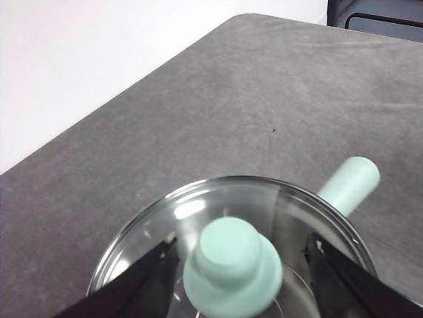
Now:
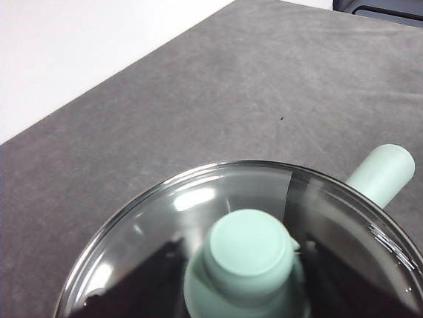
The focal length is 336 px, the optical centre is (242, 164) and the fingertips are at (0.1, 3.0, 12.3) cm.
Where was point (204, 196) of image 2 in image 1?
[199, 206]
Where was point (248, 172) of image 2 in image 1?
[235, 185]
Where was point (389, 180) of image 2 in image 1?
[356, 189]
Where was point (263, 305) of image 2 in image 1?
[240, 287]
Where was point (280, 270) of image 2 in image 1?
[251, 261]
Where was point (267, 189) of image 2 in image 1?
[250, 198]
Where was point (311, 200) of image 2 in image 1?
[287, 207]
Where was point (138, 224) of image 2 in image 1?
[147, 230]
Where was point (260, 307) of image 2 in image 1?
[239, 288]
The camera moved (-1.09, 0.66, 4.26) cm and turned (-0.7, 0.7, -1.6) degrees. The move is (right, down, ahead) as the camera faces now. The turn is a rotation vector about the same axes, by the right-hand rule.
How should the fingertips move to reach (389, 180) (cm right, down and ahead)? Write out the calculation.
Same point in image 1: (356, 189)
Lens distortion: small
With the camera's turn undone = (356, 189) rotated by (0.7, -0.7, 1.6) degrees = (351, 188)
Shift in x = 351 - 389 = -38 px
Pixels from centre = 351 - 242 = 109 px
Depth = (focal length · move right - pixels from centre · move ahead) / shift = (336 · (-1.09) - 109 · 4.26) / (-38) = (-366.24 - 464.34) / (-38) = -830.58 / (-38) = 21.9 cm
Right of the camera = (x - centre x) · depth / focal length = (389 - 242) · 21.9 / 336 = 9.6 cm
Down from the camera = (y - centre y) · depth / focal length = (180 - 164) · 21.9 / 336 = 1.0 cm
From the fingertips = (right, down, depth) - fingertips = (9.6, 1.0, 21.9) - (0.1, 3.0, 12.3) = (9.5, -2.0, 9.6) cm
Would the fingertips close on that exact spot? no
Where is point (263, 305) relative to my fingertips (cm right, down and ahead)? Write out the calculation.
Same point in image 1: (240, 287)
Lens distortion: small
With the camera's turn undone = (240, 287) rotated by (0.7, -0.7, 1.6) degrees = (233, 282)
Shift in x = 233 - 263 = -30 px
Pixels from centre = 233 - 242 = -9 px
Depth = (focal length · move right - pixels from centre · move ahead) / shift = (336 · (-1.09) - (-9) · 4.26) / (-30) = (-366.24 - (-38.34)) / (-30) = -327.9 / (-30) = 10.9 cm
Right of the camera = (x - centre x) · depth / focal length = (263 - 242) · 10.9 / 336 = 0.7 cm
Down from the camera = (y - centre y) · depth / focal length = (305 - 164) · 10.9 / 336 = 4.6 cm
From the fingertips = (right, down, depth) - fingertips = (0.7, 4.6, 10.9) - (0.1, 3.0, 12.3) = (0.6, 1.6, -1.4) cm
Would the fingertips close on that exact spot? yes
